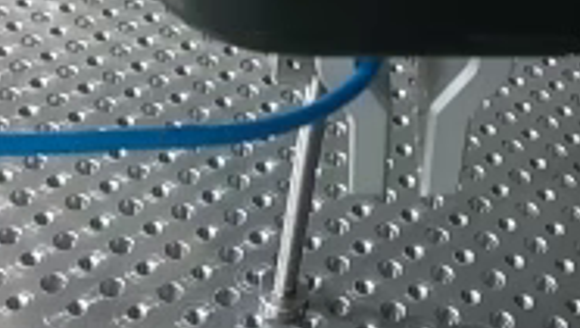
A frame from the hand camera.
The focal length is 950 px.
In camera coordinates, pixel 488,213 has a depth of 38.4 cm.
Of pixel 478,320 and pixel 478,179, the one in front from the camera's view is pixel 478,320.
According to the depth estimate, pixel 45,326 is 32.1 cm from the camera.
